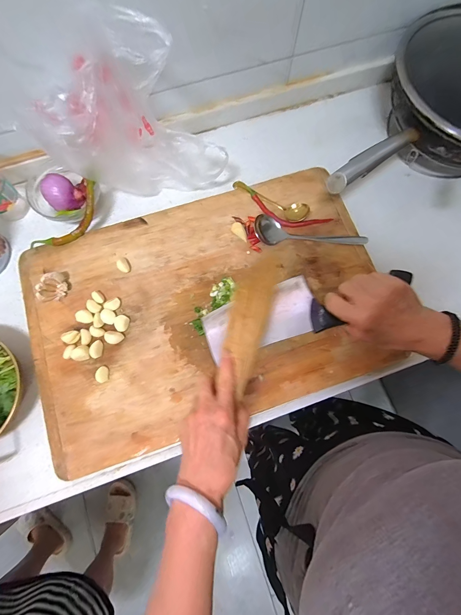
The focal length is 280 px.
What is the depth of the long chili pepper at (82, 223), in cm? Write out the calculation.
Opposite edges: (88, 179), (31, 248)
Real size: about 15.9 cm
Size in the image = sqrt((88 - 31)^2 + (248 - 179)^2) = 89 px
Depth = focal length * real size / size in the image = 280 * 15.9 / 89 = 50.0 cm
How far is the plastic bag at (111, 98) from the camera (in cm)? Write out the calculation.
Opposite edges: (44, 150), (224, 150)
Real size: about 28.4 cm
Size in the image = 224 - 44 = 180 px
Depth = focal length * real size / size in the image = 280 * 28.4 / 180 = 44.2 cm
